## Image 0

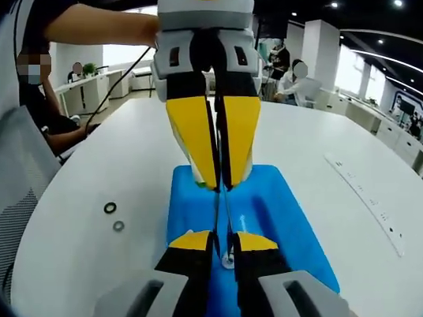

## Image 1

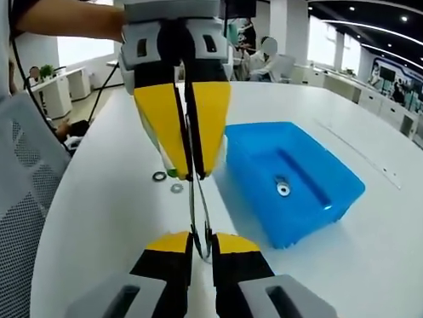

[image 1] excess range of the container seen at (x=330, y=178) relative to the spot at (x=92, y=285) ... 9.4 centimeters.
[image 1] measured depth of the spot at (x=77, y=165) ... 23.9 centimeters.
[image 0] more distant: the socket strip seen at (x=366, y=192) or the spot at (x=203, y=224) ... The socket strip seen at (x=366, y=192).
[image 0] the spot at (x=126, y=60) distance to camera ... 344.7 centimeters.
